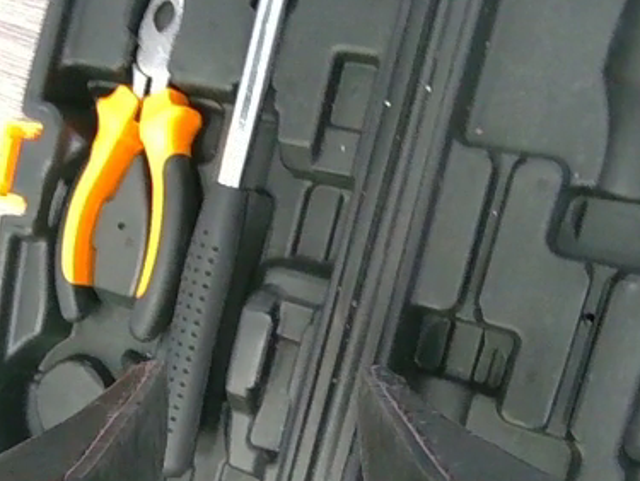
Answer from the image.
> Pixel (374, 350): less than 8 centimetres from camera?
No
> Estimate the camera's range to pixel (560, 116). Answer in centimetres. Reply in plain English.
Pixel (560, 116) appears at a camera distance of 21.2 centimetres.
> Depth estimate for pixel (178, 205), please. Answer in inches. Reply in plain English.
The camera is separated from pixel (178, 205) by 9.6 inches.
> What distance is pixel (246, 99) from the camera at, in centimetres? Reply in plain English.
Relative to the camera, pixel (246, 99) sits at a depth of 23.5 centimetres.
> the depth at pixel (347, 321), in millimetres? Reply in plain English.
The distance between the lens and pixel (347, 321) is 213 millimetres.
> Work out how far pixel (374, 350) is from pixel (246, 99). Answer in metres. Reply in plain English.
A straight line from pixel (374, 350) to pixel (246, 99) would be 0.096 metres long.
